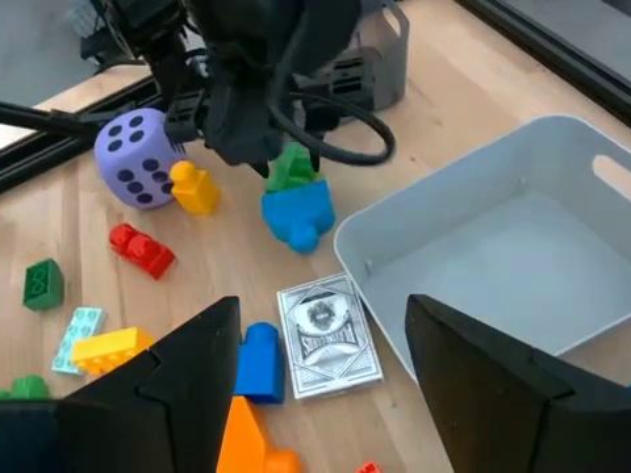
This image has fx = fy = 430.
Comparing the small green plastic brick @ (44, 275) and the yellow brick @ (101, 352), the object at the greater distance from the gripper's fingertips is the small green plastic brick.
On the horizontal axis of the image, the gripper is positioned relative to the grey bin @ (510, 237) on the left.
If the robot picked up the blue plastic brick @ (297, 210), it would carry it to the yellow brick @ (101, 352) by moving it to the left in the frame.
